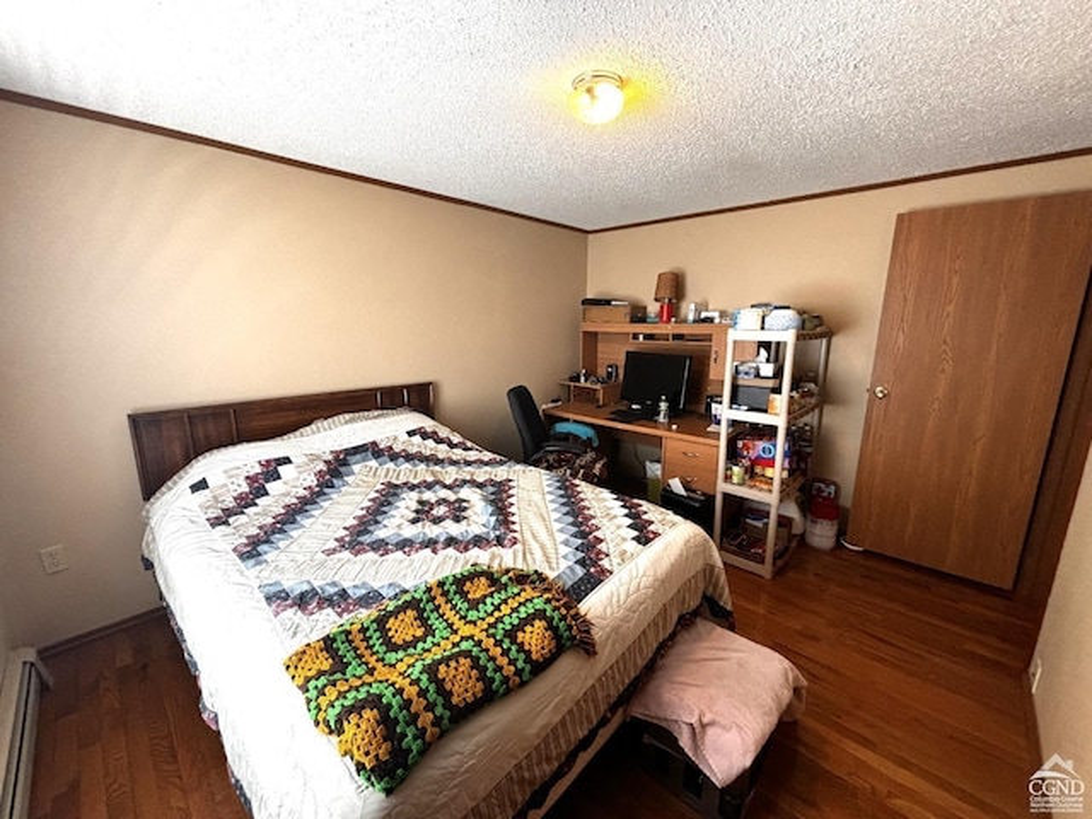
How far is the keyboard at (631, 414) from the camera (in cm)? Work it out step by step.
Endpoints: (611, 414), (656, 414)
Actual span ≈ 32.7 cm
Span in the image = 656 - 611 = 45 px
Focal length ≈ 450 px
Depth = focal length · actual span / span in the image = 450 · 32.7 / 45 = 327.0 cm
